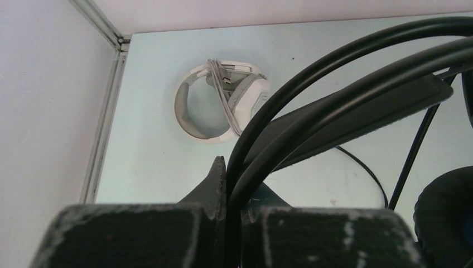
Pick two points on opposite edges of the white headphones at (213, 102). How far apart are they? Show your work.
Physical size: about 18.7 cm
Endpoints: (189, 134), (245, 63)
Size in the image = sqrt((245 - 189)^2 + (134 - 63)^2) = 90 px
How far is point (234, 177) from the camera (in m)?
0.105
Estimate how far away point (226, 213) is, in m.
0.083
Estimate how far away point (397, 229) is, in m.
0.033
